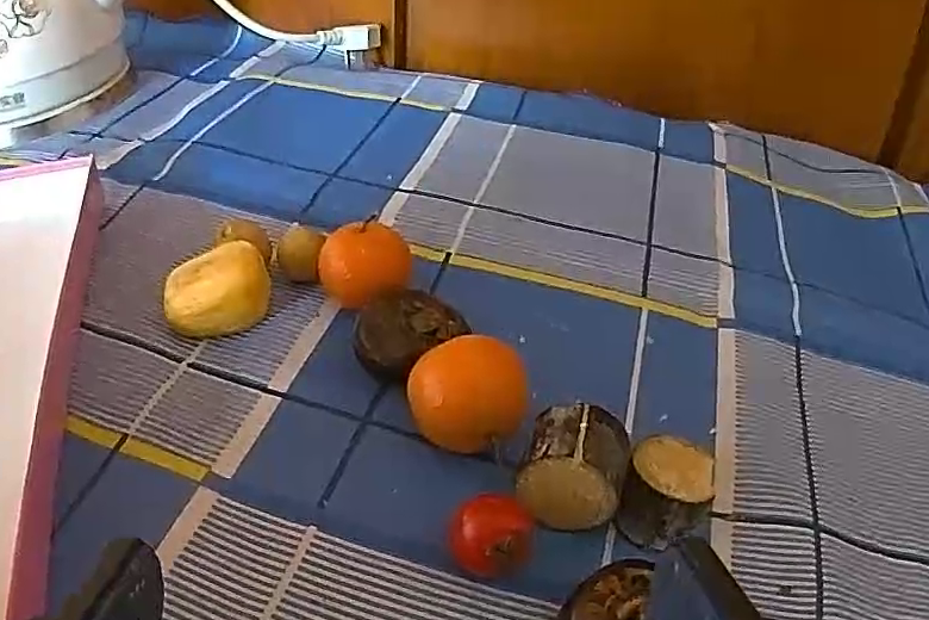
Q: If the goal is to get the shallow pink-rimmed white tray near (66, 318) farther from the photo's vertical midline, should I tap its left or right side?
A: Right
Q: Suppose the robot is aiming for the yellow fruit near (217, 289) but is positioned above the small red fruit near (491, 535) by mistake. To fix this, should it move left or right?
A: Left
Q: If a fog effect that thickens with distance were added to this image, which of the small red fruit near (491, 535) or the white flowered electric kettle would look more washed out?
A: The white flowered electric kettle
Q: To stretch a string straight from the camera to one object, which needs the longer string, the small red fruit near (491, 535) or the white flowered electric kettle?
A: The white flowered electric kettle
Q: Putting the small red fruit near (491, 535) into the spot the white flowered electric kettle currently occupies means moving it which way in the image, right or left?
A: Left
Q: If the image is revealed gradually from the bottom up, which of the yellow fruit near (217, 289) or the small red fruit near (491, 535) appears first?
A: The small red fruit
